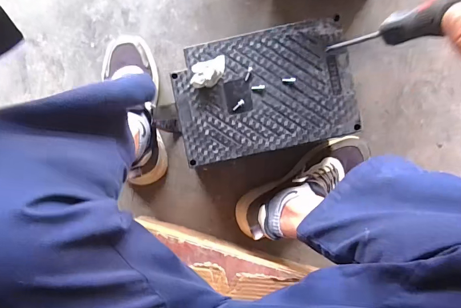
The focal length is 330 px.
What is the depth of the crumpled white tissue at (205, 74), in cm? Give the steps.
Edges: (191, 68), (225, 68)
True span ≈ 5.0 cm
Span in the image = 225 - 191 = 34 px
Distance from the camera = focal length · true span / span in the image = 330 · 5.0 / 34 = 48.5 cm
